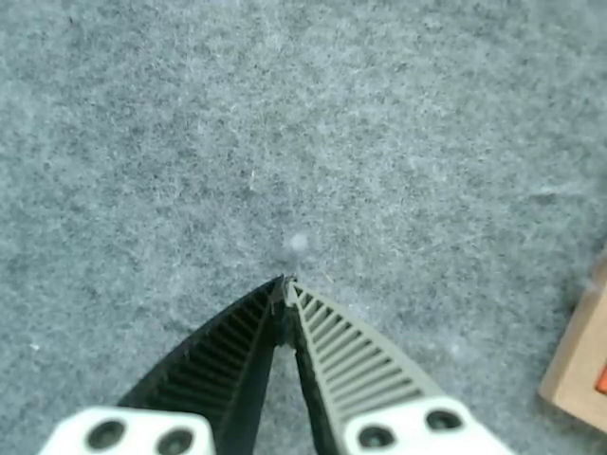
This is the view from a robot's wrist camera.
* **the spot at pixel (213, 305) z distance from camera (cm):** 13.3
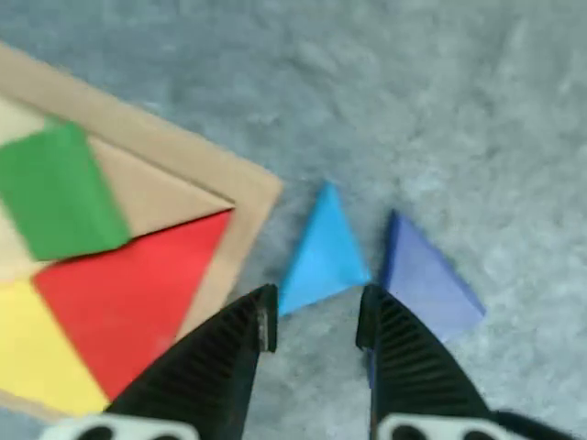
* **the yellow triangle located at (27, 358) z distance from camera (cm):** 14.5
